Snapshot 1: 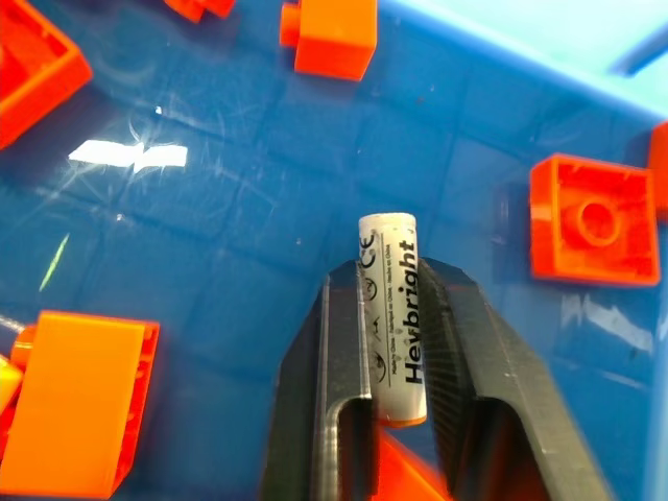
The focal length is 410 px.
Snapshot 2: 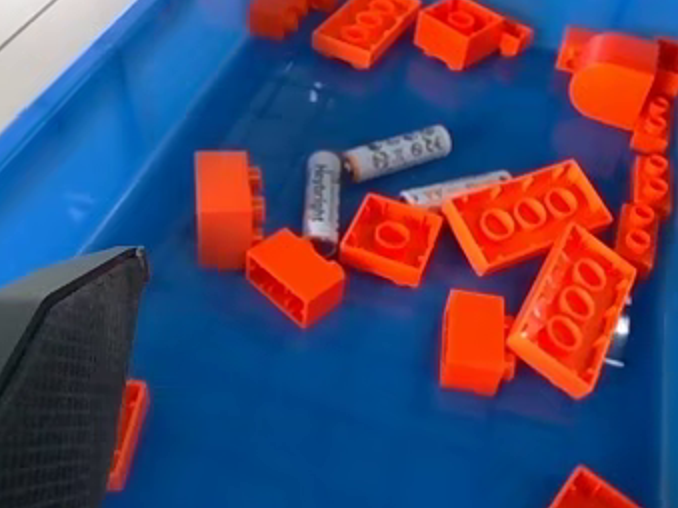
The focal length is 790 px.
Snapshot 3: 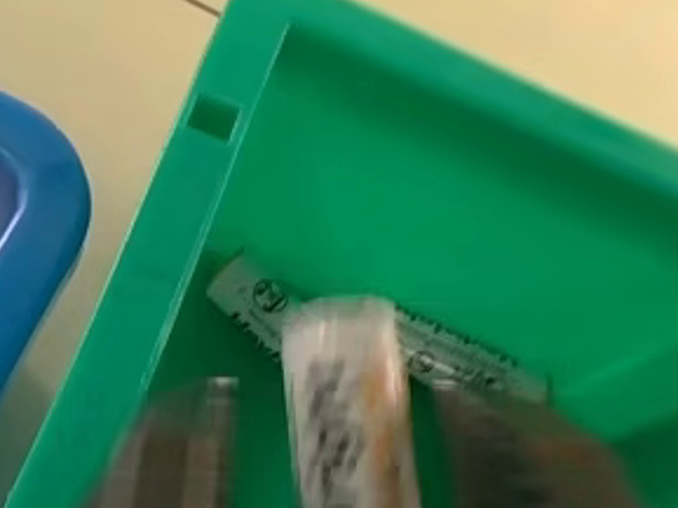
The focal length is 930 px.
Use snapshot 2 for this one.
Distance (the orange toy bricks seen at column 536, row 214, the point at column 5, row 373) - 24.6 cm
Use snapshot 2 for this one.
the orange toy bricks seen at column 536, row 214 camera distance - 29.1 cm
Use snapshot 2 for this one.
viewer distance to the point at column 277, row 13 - 36.4 cm
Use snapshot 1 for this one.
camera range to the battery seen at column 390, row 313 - 9.4 cm
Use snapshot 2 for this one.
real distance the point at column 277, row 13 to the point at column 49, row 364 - 31.5 cm
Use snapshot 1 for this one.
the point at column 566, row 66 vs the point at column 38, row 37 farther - the point at column 566, row 66
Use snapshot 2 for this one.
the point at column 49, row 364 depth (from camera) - 7.4 cm
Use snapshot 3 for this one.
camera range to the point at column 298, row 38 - 15.3 cm
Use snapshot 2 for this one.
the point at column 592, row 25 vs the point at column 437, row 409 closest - the point at column 437, row 409
